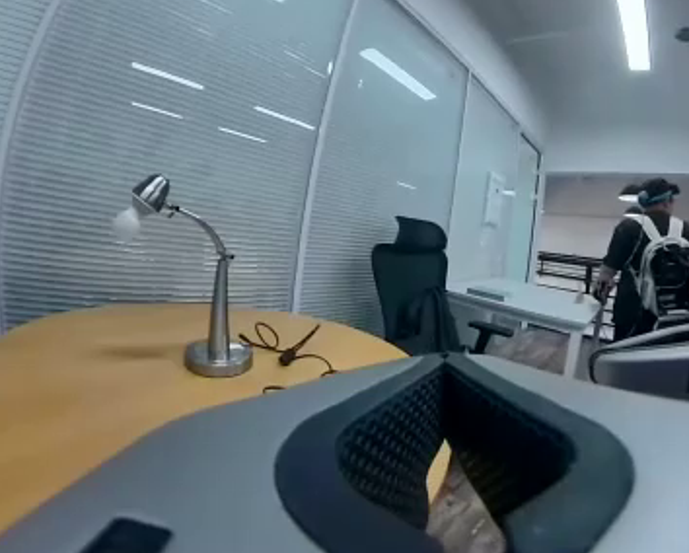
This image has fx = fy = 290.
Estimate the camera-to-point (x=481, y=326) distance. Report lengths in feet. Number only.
4.6
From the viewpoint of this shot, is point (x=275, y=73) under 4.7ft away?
Yep
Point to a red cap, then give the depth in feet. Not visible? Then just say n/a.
n/a
